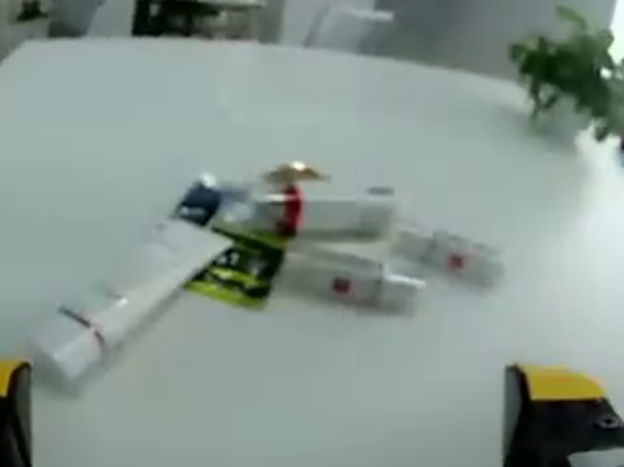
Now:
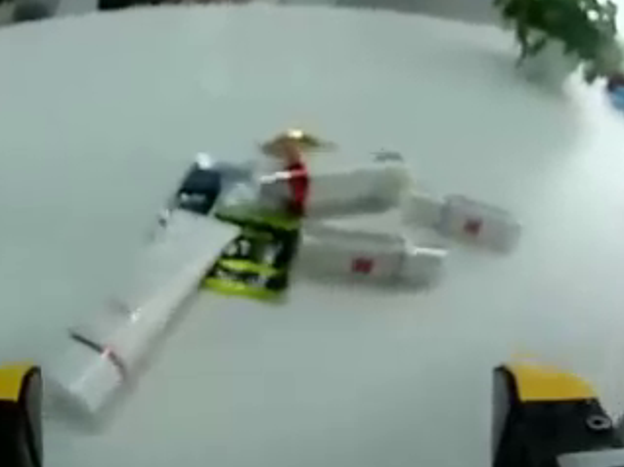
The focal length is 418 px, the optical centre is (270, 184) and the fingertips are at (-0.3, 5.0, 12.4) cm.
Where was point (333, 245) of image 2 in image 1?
[315, 264]
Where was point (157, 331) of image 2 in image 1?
[140, 319]
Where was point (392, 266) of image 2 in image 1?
[369, 289]
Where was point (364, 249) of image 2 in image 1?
[344, 271]
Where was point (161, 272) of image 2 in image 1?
[151, 269]
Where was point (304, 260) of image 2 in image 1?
[286, 276]
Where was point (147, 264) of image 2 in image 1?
[139, 262]
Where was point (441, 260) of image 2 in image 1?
[418, 289]
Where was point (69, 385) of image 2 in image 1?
[53, 354]
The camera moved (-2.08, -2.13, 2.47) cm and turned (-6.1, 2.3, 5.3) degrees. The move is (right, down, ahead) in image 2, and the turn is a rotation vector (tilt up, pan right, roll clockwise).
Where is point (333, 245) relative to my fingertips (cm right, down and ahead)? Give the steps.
In image 1: (315, 264)
Lens distortion: small
With the camera's turn undone = (315, 264) rotated by (6.1, -2.3, -5.3) degrees = (303, 215)
Disparity in x = 303 − 333 = -30 px
Pixels from centre = 303 − 270 = 33 px
Depth = (focal length × move right − pixels from centre × move ahead) / disparity = (418 × (-2.08) − 33 × 2.47) / (-30) = (-869.44 − 81.51) / (-30) = -950.95 / (-30) = 31.7 cm
Right of the camera = (x − centre x) × depth / focal length = (333 − 270) × 31.7 / 418 = 4.8 cm
Down from the camera = (y − centre y) × depth / focal length = (245 − 184) × 31.7 / 418 = 4.6 cm
From the fingertips = (right, down, depth) − fingertips = (4.8, 4.6, 31.7) − (-0.3, 5.0, 12.4) = (5.1, -0.4, 19.3) cm
Is that point where the fingertips would close? no
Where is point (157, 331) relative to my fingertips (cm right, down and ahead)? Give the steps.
In image 1: (140, 319)
Lens distortion: large, but it has little effect on this depth
With the camera's turn undone = (140, 319) rotated by (6.1, -2.3, -5.3) degrees = (136, 285)
Disparity in y = 285 − 331 = -46 px
Pixels from centre = 285 − 184 = 101 px
Depth = (focal length × move down − pixels from centre × move ahead) / disparity = (418 × (-2.13) − 101 × 2.47) / (-46) = (-890.34 − 249.47) / (-46) = -1139.81 / (-46) = 24.8 cm
Right of the camera ≈ -7.2 cm
Down from the camera ≈ 9.3 cm
From the fingertips = (right, down, depth) − fingertips = (-7.2, 9.3, 24.8) − (-0.3, 5.0, 12.4) = (-6.9, 4.3, 12.4) cm
Is that point where the fingertips would close? no
